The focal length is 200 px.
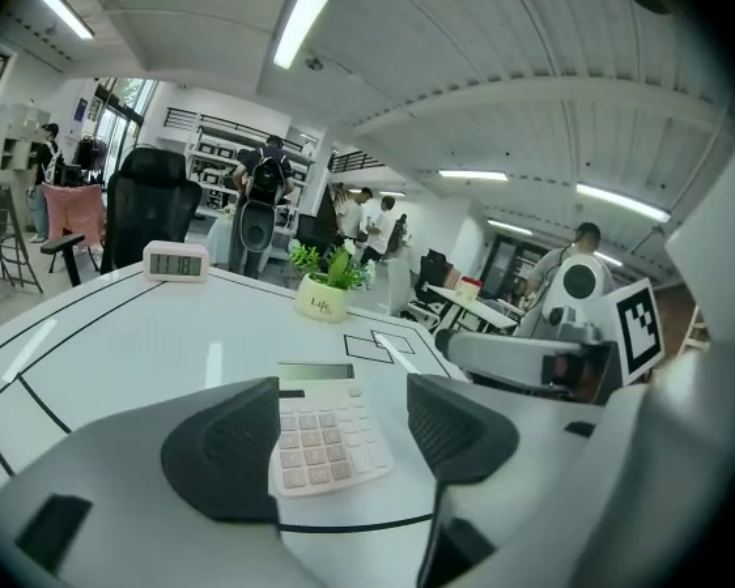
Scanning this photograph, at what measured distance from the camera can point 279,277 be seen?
2.596 m

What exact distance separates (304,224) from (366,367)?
245.5cm

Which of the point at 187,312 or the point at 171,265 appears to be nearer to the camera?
the point at 187,312

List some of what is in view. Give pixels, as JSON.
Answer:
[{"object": "calculator", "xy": [322, 434]}]

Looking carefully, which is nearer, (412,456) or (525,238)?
(412,456)

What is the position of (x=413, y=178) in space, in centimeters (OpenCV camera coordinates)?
(117.1, -279.4, 433.9)

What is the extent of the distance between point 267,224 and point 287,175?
0.527m

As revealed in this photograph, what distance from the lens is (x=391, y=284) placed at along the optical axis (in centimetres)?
116.3

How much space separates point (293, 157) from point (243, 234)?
2056 mm

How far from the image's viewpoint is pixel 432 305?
3.381 metres

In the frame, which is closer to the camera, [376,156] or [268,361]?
[268,361]

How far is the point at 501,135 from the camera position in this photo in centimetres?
195.6

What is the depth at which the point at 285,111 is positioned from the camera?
2392mm

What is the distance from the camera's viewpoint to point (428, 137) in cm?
272.3

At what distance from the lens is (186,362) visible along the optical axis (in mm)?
184

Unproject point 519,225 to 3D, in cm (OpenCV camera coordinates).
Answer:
(400.6, -173.8, 437.0)

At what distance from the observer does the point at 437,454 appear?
67mm

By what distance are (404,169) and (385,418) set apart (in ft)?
16.365
